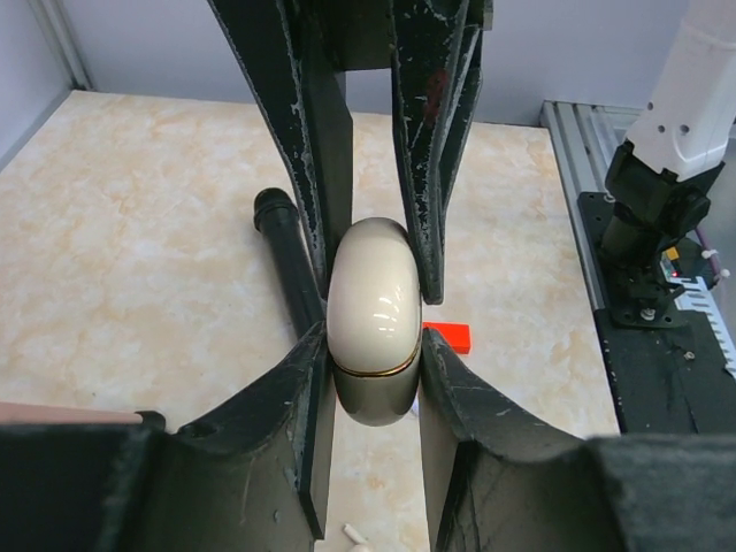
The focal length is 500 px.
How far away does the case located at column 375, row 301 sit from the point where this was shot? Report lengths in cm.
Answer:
Roughly 11.6cm.
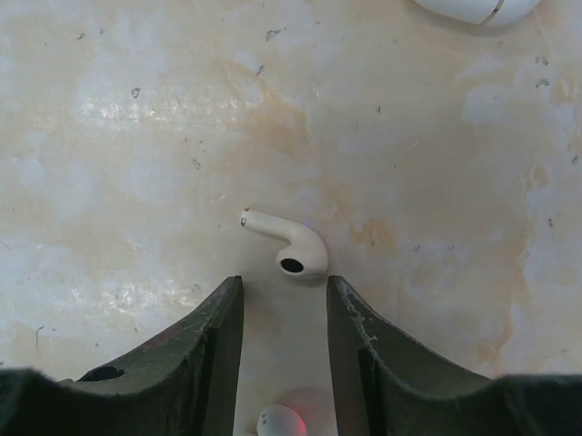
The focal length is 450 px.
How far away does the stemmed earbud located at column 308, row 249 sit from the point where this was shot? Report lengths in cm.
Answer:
Roughly 15.0cm.
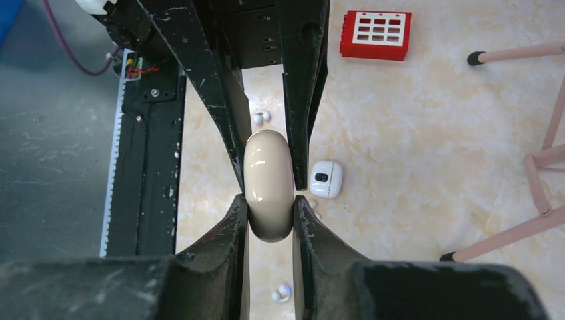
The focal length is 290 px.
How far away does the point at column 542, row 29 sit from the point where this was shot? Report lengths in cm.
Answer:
Roughly 42.5cm.
